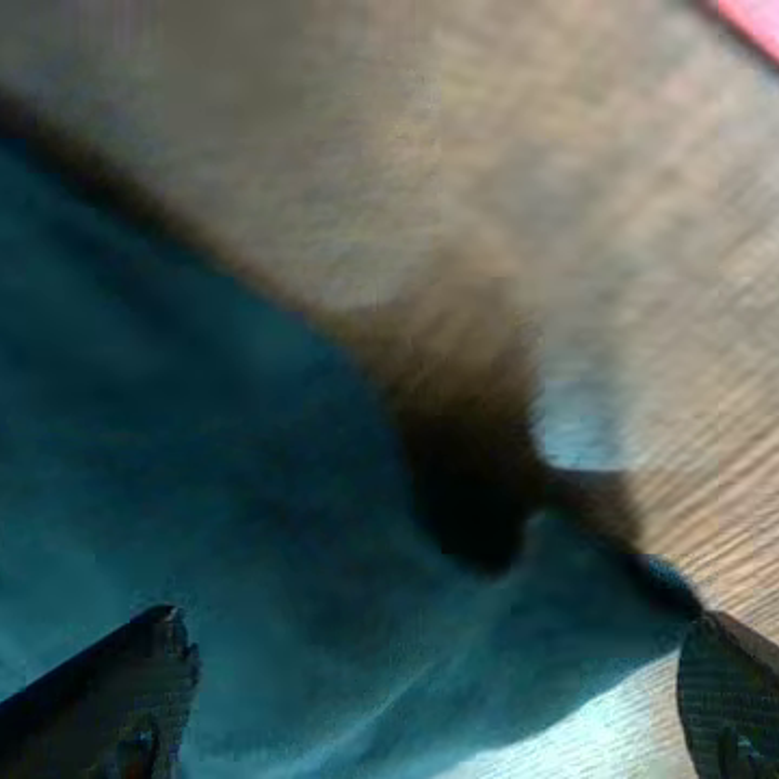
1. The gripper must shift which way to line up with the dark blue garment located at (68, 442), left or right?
Left
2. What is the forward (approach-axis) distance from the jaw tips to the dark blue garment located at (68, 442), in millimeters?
23 millimeters
